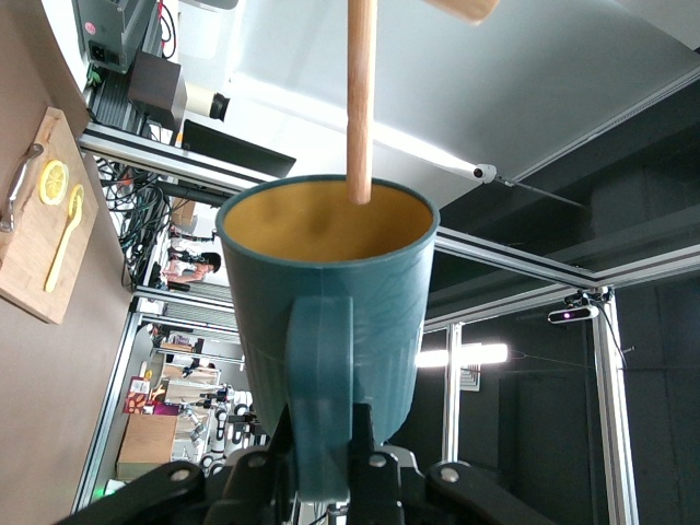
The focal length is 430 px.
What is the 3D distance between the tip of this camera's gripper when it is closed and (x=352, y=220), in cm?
8.5

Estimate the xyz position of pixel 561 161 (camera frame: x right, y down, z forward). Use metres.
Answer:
(1.763, -0.895, 3.570)

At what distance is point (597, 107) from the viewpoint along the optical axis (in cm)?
306.2

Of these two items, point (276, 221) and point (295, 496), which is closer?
point (295, 496)

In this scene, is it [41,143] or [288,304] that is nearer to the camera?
[288,304]

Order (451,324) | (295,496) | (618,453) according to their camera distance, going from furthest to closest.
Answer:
(451,324), (618,453), (295,496)

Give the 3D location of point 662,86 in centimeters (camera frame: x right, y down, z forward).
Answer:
(209.2, -121.9, 284.8)

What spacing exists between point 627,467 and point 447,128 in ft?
9.605

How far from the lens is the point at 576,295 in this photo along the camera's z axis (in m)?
1.005

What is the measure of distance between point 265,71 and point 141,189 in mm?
2337

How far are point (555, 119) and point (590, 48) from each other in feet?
2.124

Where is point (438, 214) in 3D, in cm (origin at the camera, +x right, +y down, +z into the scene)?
(2.9, -1.8, 14.6)

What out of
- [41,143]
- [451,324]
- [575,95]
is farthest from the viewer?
[575,95]

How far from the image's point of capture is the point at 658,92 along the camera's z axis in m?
2.873

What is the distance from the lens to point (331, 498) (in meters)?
0.132

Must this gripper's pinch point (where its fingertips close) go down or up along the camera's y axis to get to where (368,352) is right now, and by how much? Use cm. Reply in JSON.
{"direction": "up", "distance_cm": 3.6}

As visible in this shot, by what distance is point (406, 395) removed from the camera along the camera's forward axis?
0.514 feet

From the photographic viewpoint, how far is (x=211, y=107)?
107.9 centimetres

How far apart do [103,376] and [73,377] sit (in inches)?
19.89

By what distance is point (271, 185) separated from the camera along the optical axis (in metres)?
0.169

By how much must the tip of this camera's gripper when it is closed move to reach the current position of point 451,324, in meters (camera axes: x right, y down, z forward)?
(0.376, 0.153, 1.425)

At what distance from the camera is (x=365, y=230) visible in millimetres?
185

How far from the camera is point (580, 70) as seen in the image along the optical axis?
2778mm

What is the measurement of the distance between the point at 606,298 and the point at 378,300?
1069 mm

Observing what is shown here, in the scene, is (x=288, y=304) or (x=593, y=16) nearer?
(x=288, y=304)

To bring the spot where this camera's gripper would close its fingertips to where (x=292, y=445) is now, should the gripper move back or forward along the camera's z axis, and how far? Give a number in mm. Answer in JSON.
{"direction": "back", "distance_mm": 36}

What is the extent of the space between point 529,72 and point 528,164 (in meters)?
1.086
